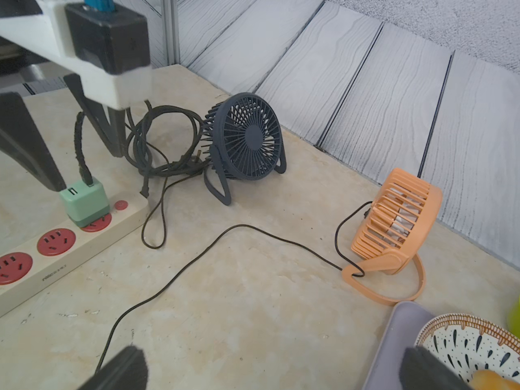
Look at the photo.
Compared with the jaws, is the dark blue desk fan @ (247, 136) on the left or the right?
=> Left.
How much approach distance remains between the fingertips and the dark blue desk fan @ (247, 136), in inches? A rough figure will do.
=> 14 inches.
remaining fingertip advance to the orange desk fan @ (400, 216), in inches? A rough figure will do.
=> 9 inches.
The orange desk fan @ (400, 216) on the left side of the tool?
=> No.
